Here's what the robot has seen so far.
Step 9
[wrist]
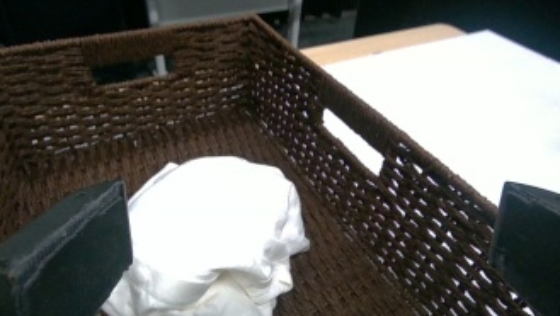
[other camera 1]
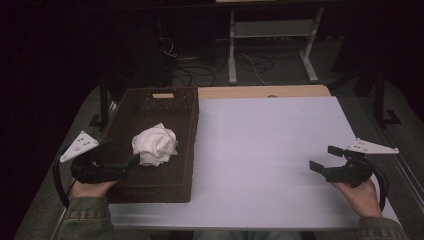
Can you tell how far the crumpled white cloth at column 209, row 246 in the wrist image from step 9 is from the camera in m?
Roughly 0.212 metres.
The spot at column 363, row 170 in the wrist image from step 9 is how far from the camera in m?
Roughly 0.290 metres.
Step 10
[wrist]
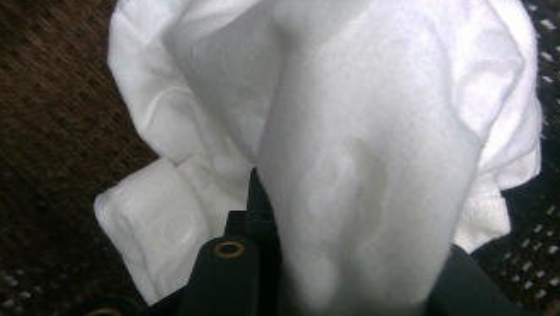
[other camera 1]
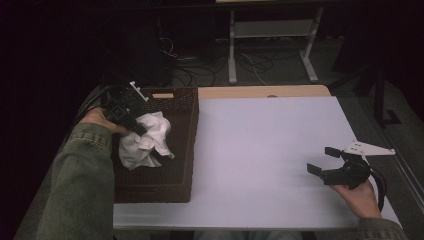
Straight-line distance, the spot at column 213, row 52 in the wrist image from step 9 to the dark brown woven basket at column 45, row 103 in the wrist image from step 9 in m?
Roughly 0.167 metres.
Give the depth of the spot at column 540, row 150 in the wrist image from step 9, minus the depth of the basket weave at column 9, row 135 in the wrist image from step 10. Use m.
0.220 metres.
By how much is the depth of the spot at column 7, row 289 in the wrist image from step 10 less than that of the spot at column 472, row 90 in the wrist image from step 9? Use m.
0.415 metres.
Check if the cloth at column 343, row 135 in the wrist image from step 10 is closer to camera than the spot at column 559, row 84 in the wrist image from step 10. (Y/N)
Y.
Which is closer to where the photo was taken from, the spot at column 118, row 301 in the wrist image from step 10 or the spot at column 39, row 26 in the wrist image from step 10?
The spot at column 118, row 301 in the wrist image from step 10.
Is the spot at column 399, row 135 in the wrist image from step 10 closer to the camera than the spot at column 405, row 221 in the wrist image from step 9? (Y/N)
Y.
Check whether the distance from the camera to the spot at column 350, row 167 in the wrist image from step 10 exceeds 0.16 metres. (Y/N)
N.
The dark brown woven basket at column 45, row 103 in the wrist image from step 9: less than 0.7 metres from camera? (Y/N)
Y.
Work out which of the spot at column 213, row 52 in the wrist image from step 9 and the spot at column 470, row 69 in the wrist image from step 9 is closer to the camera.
The spot at column 213, row 52 in the wrist image from step 9.
